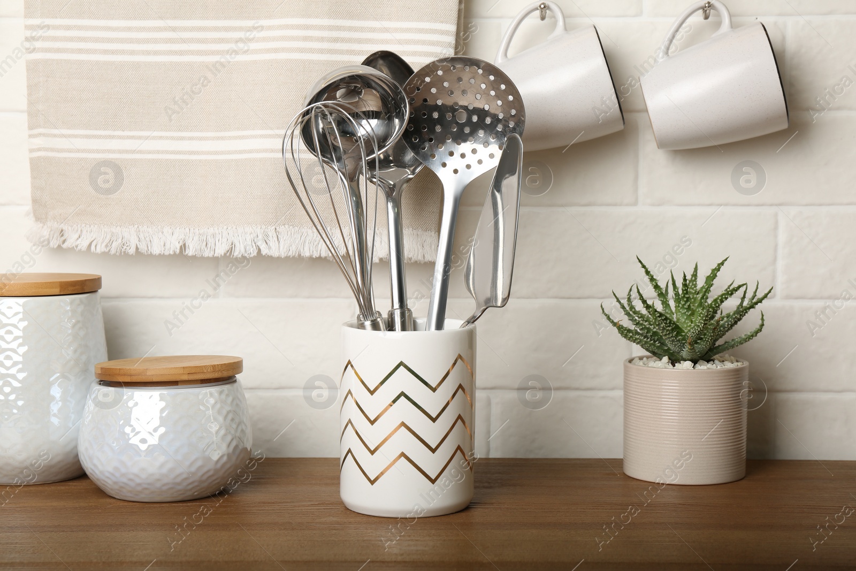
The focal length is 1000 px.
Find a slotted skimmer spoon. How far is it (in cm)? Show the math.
Position in the image: (459, 141)
Edge pixels: (433, 328), (469, 58)
Size in pixels = sqrt((469 - 433)^2 + (328 - 58)^2) = 272 px
Real size ≈ 23.1 cm
Distance from the camera = focal length * real size / size in pixels = 1000 * 23.1 / 272 = 84.9 cm
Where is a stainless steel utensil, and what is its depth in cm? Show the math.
Position in the image: (394, 188)
Edge pixels: (389, 51), (399, 329)
Size in pixels = sqrt((399 - 389)^2 + (329 - 51)^2) = 278 px
Real size ≈ 24.2 cm
Distance from the camera = focal length * real size / size in pixels = 1000 * 24.2 / 278 = 87.1 cm
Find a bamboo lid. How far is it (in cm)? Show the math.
Position in the image: (170, 369)
Edge pixels: (95, 372), (242, 365)
Size in pixels = sqrt((242 - 95)^2 + (372 - 365)^2) = 147 px
Real size ≈ 12.3 cm
Distance from the camera = focal length * real size / size in pixels = 1000 * 12.3 / 147 = 83.7 cm
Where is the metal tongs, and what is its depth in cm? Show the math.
Position in the image: (496, 235)
Edge pixels: (473, 322), (516, 135)
Size in pixels = sqrt((516 - 473)^2 + (322 - 135)^2) = 192 px
Real size ≈ 15.8 cm
Distance from the camera = focal length * real size / size in pixels = 1000 * 15.8 / 192 = 82.3 cm
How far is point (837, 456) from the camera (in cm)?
97.4
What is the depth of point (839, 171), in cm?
96.0
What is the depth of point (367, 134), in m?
0.840
